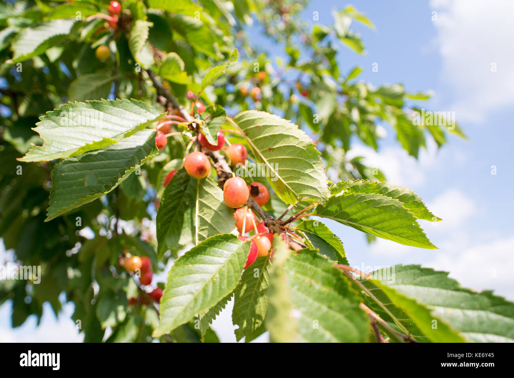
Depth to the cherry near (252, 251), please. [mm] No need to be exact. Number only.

226

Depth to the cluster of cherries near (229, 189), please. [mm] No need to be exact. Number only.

242

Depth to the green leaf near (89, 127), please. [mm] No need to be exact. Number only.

247

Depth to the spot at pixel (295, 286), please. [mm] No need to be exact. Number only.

175

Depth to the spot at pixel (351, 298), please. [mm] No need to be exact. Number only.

165

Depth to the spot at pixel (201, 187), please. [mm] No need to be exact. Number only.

283

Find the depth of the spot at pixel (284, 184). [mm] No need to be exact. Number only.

255

